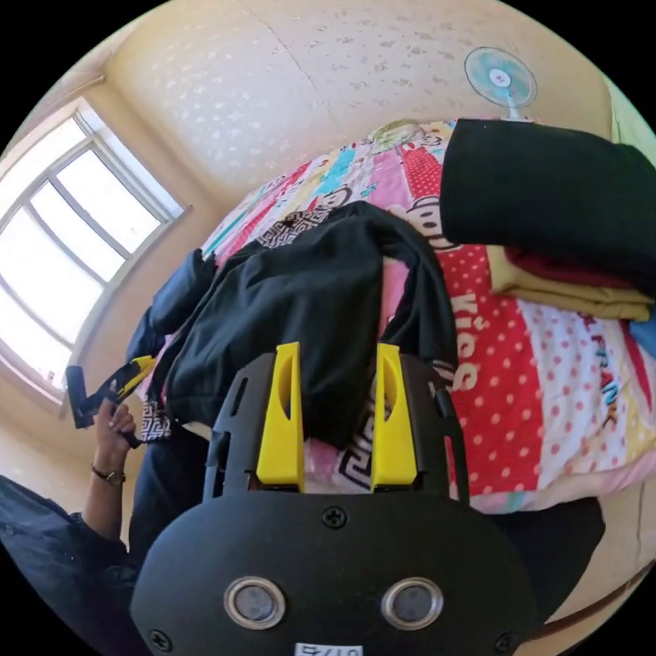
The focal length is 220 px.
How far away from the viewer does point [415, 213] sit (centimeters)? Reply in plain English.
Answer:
The estimated depth of point [415, 213] from the camera is 48.4 cm.
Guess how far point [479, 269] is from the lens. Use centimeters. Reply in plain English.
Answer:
In camera coordinates, point [479, 269] has a depth of 30.1 cm.
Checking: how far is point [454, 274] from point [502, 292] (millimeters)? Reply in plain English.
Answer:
The direct distance between point [454, 274] and point [502, 292] works out to 86 mm.
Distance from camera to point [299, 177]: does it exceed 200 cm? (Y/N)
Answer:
N
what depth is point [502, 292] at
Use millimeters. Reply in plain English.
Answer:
From the lens, point [502, 292] is about 254 mm away.
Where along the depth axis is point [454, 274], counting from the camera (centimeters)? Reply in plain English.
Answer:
Relative to the camera, point [454, 274] sits at a depth of 31.8 cm.
